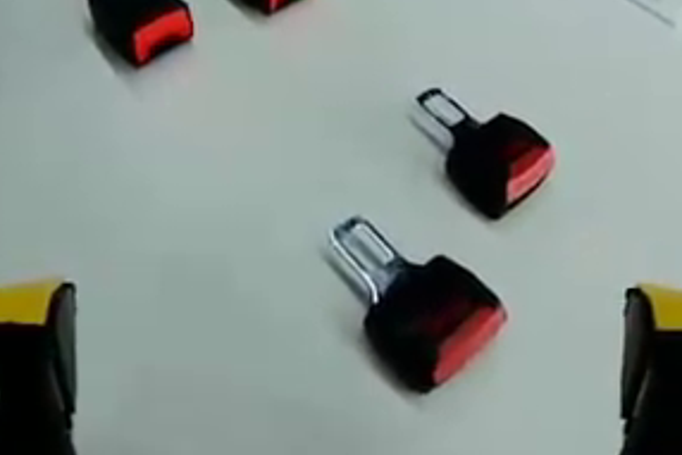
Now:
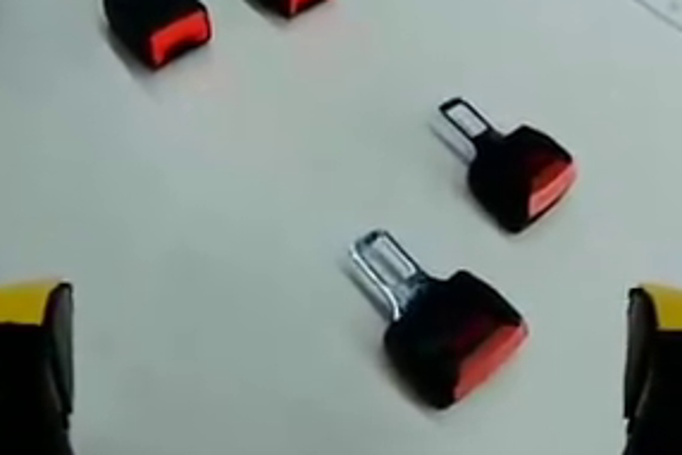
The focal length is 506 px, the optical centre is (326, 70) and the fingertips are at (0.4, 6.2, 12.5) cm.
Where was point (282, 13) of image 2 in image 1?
[262, 9]
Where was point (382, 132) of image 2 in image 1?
[360, 123]
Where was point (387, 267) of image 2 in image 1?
[366, 254]
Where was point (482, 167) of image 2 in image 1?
[460, 155]
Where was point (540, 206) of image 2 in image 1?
[518, 192]
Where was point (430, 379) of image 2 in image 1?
[410, 363]
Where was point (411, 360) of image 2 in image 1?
[390, 344]
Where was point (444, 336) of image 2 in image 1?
[423, 319]
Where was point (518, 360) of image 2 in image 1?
[498, 345]
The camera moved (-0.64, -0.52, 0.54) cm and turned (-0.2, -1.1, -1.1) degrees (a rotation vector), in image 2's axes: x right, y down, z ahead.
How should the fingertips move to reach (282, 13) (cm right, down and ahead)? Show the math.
Match in image 1: (262, 9)
Lens distortion: small
With the camera's turn undone = (262, 9) rotated by (0.2, 1.1, 1.1) degrees = (273, 6)
Disparity in x = 273 - 282 = -9 px, too small to triangulate
Estimated depth: about 35.4 cm
Right of the camera = (x - centre x) * depth / focal length = (282 - 326) * 35.4 / 506 = -3.1 cm
Down from the camera = (y - centre y) * depth / focal length = (13 - 70) * 35.4 / 506 = -4.0 cm
Offset = (right, down, depth) - fingertips = (-3.1, -4.0, 35.4) - (0.4, 6.2, 12.5) = (-3.5, -10.2, 22.9) cm
Is that point where the fingertips would close? no
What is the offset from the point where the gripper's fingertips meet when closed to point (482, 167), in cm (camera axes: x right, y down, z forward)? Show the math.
Match in image 1: (460, 155)
Lens distortion: too large to triangulate
Estimated depth: about 25.3 cm
Right of the camera: about 8.2 cm
Down from the camera: about 5.1 cm
Offset = (right, down, depth) - fingertips = (8.2, 5.1, 25.3) - (0.4, 6.2, 12.5) = (7.8, -1.1, 12.8) cm
Is that point where the fingertips would close? no
